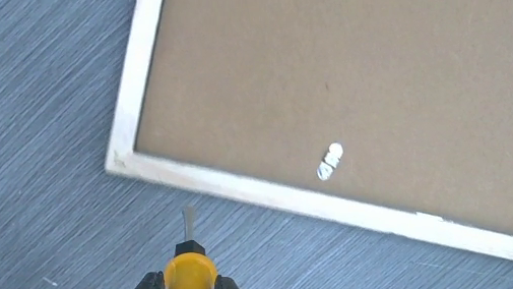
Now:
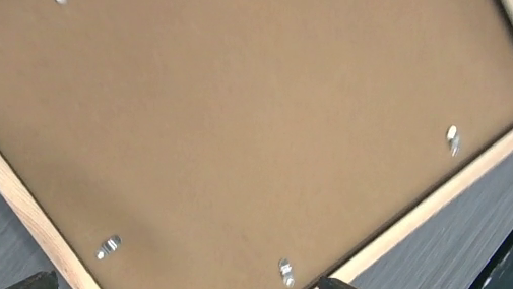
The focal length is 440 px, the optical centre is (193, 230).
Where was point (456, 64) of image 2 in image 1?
out of view
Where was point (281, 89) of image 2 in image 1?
[476, 80]
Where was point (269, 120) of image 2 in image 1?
[452, 119]
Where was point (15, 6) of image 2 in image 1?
out of view
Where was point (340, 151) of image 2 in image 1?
out of view
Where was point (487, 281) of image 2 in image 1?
out of view
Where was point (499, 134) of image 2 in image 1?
out of view
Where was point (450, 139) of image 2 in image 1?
out of view
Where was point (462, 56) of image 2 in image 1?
out of view
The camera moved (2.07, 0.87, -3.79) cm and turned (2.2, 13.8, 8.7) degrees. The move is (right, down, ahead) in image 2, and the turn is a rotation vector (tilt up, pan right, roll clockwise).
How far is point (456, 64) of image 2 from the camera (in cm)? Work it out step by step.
In image 1: out of view, so can't triangulate
Estimated depth ≈ 37.9 cm
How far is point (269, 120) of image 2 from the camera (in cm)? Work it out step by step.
In image 1: (452, 119)
Lens distortion: small
Corrected for the turn = (452, 119) rotated by (-2.2, -13.8, -8.7) degrees = (308, 120)
Shift in x = 308 − 269 = 39 px
Pixels from centre = 308 − 193 = 115 px
Depth = (focal length × move right − pixels from centre × move ahead) / shift = (440 × 2.07 − 115 × (-3.79)) / 39 = (910.8 − (-435.85)) / 39 = 1346.65 / 39 = 34.5 cm
